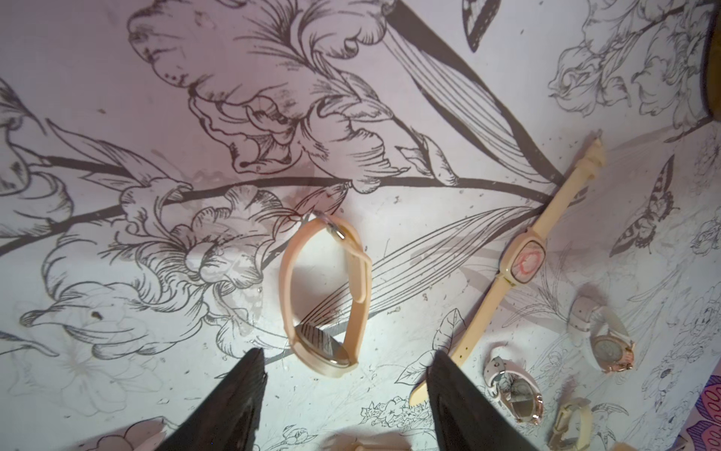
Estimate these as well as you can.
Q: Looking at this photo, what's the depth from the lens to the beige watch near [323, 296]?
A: 0.143 metres
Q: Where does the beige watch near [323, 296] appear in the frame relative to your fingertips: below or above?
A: above
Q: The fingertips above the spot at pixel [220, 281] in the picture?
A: no
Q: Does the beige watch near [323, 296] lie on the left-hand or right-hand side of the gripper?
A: left
